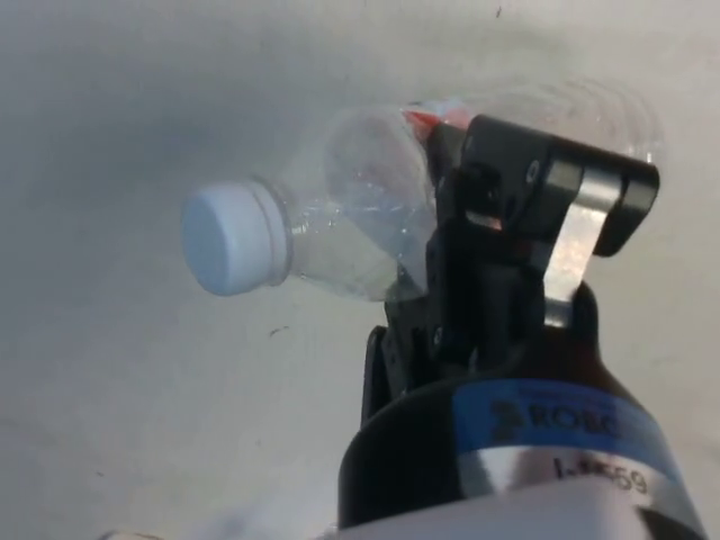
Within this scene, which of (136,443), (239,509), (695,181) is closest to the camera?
(695,181)

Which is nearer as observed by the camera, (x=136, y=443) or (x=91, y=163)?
(x=91, y=163)

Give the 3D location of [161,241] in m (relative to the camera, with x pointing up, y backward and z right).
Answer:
(0.025, -0.410, -0.119)

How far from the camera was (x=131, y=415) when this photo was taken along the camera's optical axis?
51.1 cm

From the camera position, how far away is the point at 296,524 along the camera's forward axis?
0.631 m

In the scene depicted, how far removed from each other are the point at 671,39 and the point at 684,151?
0.074 m

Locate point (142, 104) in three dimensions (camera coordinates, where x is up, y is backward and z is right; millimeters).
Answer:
(91, -352, -112)

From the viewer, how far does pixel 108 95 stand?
1.140 ft

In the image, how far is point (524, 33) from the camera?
0.350 metres

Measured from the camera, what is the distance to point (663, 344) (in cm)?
52.2

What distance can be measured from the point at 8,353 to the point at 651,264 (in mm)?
433

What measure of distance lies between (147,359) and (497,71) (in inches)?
11.64

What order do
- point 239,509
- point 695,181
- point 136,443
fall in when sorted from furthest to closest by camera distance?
point 239,509 → point 136,443 → point 695,181

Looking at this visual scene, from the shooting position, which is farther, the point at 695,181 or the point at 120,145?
the point at 695,181

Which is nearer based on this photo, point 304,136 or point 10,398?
point 304,136

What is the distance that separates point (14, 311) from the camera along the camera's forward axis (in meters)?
0.432

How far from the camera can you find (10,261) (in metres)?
0.407

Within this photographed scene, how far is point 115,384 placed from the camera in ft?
1.598

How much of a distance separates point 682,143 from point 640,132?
29mm

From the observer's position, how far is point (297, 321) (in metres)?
0.466

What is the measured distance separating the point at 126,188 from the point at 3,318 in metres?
0.132

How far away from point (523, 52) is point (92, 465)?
438mm

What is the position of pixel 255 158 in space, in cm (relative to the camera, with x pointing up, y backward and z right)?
(6.9, -37.9, -5.9)
